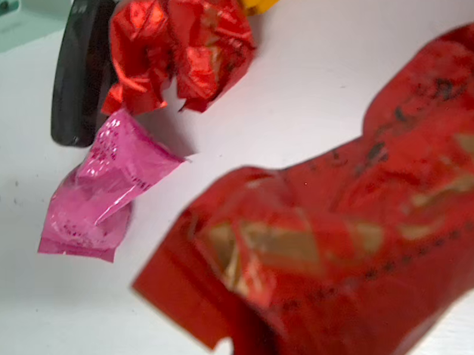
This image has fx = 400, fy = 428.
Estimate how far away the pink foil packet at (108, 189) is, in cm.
27.2
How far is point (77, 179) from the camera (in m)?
0.264
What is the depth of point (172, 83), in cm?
27.1
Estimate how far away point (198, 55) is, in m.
0.234
